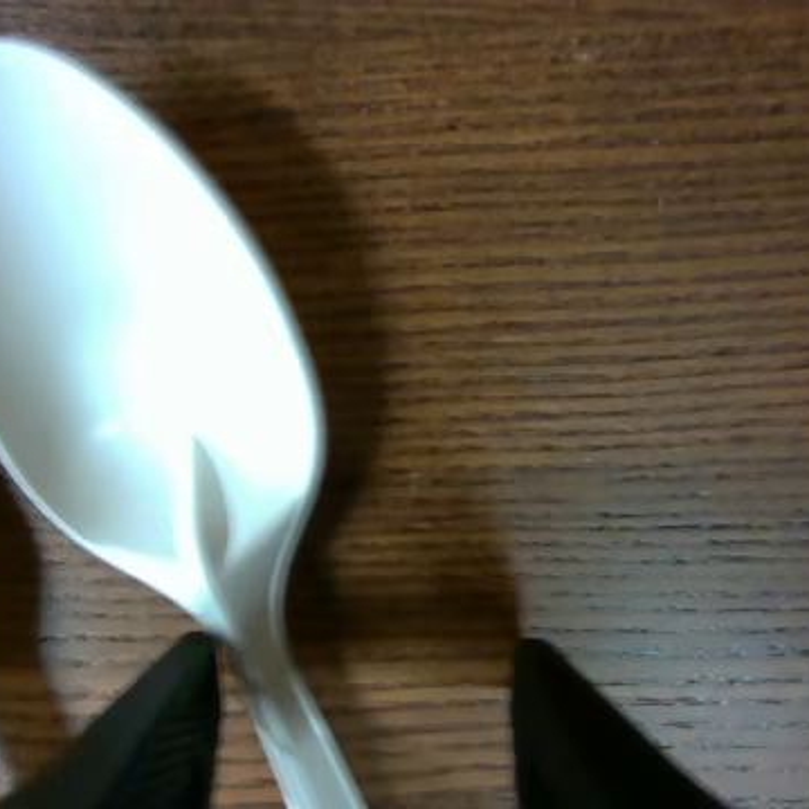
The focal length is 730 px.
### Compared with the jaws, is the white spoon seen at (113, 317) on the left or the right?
left

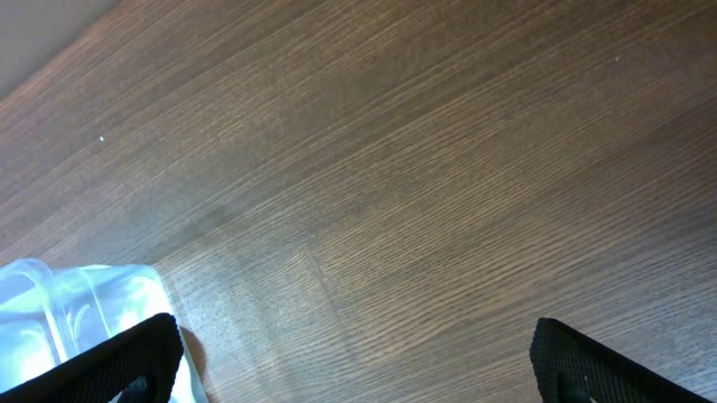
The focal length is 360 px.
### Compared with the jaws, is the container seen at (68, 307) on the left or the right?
left

